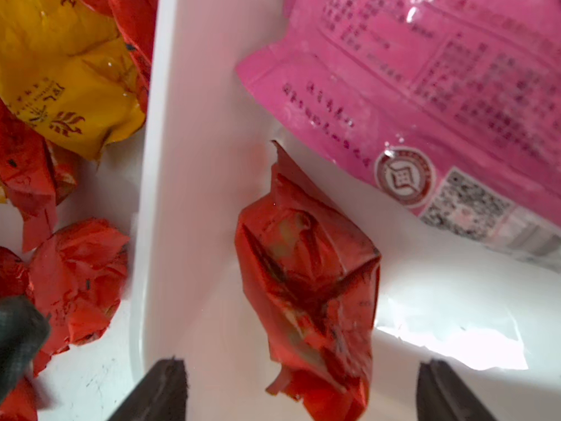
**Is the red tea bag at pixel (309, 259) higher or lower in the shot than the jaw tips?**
higher

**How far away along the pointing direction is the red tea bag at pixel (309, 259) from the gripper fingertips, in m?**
0.038 m

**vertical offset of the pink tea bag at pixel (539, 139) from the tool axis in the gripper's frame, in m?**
0.057 m up

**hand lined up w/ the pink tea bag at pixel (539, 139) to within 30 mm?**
no

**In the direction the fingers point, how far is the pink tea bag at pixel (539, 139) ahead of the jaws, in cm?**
1.5 cm

